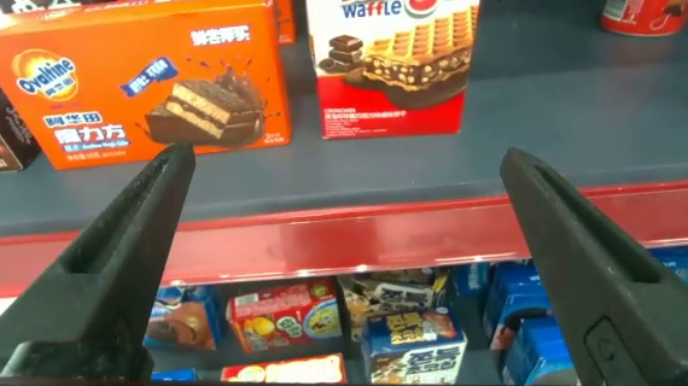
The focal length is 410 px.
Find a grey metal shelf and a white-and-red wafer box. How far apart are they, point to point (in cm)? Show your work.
Grey metal shelf: at (437, 157), depth ≈ 26.8 cm
White-and-red wafer box: at (395, 42), depth ≈ 24.5 cm
Difference across the image ≈ 7.6 cm
Depth difference = 26.8 − 24.5 = 2.3 cm
Straight-line distance = √(difference across the image² + depth difference²) = √(7.6² + 2.3²) = 7.9 cm
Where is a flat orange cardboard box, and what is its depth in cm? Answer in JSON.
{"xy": [136, 80], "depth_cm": 25.4}
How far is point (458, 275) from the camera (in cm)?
61.5
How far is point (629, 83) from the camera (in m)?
0.323
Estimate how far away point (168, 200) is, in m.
0.108
